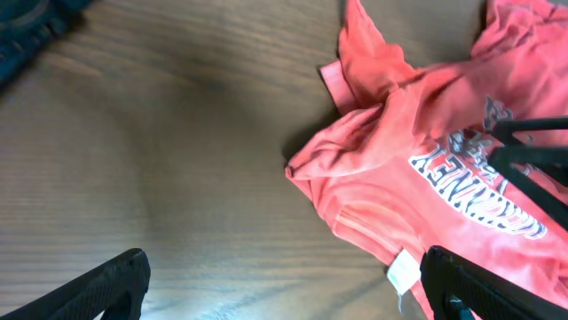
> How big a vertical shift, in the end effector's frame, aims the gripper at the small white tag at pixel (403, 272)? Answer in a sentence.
To line the gripper up with the small white tag at pixel (403, 272) in its own frame, it must move 166 millimetres down.
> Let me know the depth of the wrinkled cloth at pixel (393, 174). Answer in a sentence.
The wrinkled cloth at pixel (393, 174) is at a depth of 319 millimetres.
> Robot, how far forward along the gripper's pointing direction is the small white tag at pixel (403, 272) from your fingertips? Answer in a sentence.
The remaining forward travel before the fingers are even with the small white tag at pixel (403, 272) is 149 millimetres.
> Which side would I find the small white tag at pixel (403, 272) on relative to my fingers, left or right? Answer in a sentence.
The small white tag at pixel (403, 272) lies to the gripper's right.
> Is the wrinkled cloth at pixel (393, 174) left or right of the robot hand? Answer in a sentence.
For alignment with the wrinkled cloth at pixel (393, 174), the direction of travel is right.
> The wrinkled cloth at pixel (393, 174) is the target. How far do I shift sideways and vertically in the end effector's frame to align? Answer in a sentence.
The alignment correction needed for the wrinkled cloth at pixel (393, 174) in the gripper frame is 119 millimetres right and 82 millimetres down.
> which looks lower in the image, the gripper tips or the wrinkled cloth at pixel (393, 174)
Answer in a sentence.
In the image, the gripper tips appear lower than the wrinkled cloth at pixel (393, 174).
